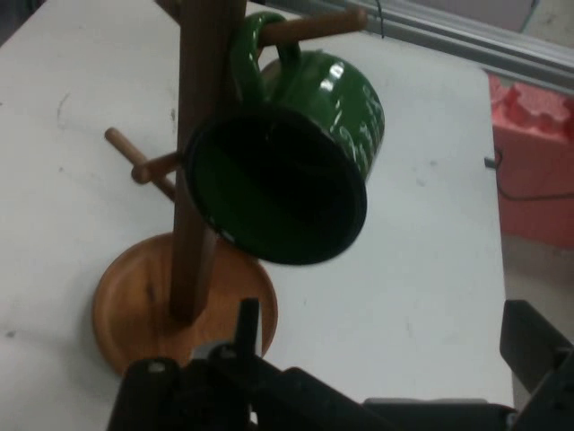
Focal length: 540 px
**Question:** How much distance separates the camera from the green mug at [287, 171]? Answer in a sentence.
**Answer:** From the viewpoint of this photo, the green mug at [287, 171] is 32.5 cm away.

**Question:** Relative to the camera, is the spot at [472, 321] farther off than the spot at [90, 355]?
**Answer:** yes

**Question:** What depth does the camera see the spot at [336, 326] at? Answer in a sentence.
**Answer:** Along the camera's viewing axis, the spot at [336, 326] is 48.7 cm out.

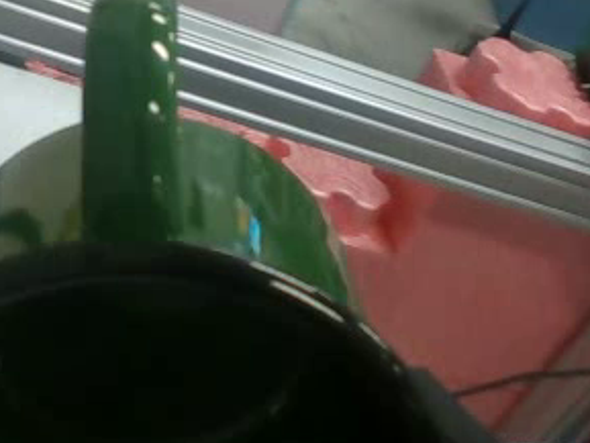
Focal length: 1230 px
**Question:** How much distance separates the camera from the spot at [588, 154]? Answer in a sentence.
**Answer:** From the viewpoint of this photo, the spot at [588, 154] is 122.8 cm away.

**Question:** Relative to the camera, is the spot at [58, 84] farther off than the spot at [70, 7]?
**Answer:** no

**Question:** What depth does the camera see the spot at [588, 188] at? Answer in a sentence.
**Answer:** Along the camera's viewing axis, the spot at [588, 188] is 121.6 cm out.

